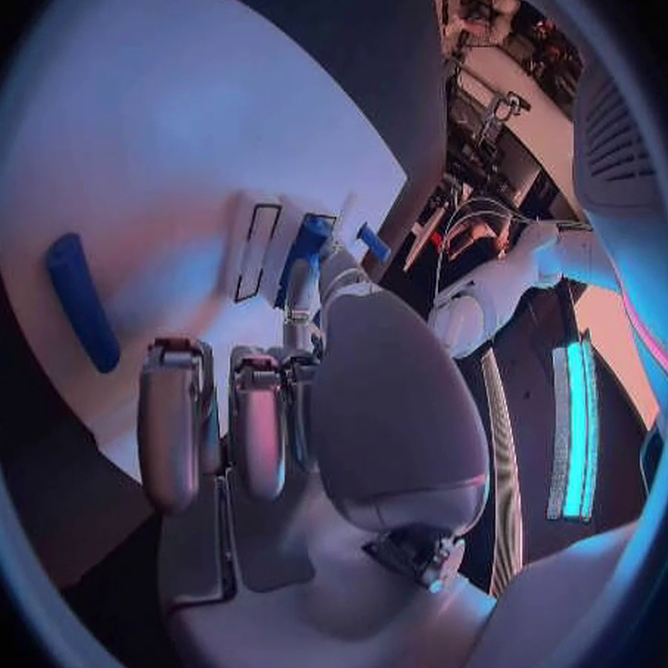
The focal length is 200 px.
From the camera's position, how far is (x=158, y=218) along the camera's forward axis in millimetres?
57

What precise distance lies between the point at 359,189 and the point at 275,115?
0.12 metres

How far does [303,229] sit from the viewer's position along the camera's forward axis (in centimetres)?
11.7

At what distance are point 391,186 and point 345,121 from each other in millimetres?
160

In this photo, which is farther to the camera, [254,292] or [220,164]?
[254,292]

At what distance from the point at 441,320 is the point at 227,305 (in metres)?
0.33

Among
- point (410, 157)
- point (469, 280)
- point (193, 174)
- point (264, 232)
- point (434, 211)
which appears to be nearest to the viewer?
point (193, 174)

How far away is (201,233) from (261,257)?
4.0cm

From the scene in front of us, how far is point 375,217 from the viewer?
0.26 m

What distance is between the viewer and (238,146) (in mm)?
67

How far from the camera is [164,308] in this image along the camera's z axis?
8.3 centimetres

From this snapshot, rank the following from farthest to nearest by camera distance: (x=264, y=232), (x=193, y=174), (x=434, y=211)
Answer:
(x=434, y=211) → (x=264, y=232) → (x=193, y=174)

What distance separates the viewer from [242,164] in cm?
7.5

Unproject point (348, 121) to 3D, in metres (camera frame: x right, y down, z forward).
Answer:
(0.012, -0.120, 0.108)

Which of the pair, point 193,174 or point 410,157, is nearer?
point 193,174

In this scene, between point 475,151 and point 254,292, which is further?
point 475,151

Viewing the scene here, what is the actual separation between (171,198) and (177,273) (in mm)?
33

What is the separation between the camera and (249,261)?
0.354 feet

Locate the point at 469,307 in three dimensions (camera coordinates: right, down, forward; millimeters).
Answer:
(241, -36, 302)

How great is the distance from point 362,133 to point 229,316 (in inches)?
6.23

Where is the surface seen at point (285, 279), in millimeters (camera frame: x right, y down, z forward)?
(-36, -32, 139)

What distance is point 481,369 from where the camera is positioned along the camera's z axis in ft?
7.21

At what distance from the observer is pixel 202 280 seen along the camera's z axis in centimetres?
9.8
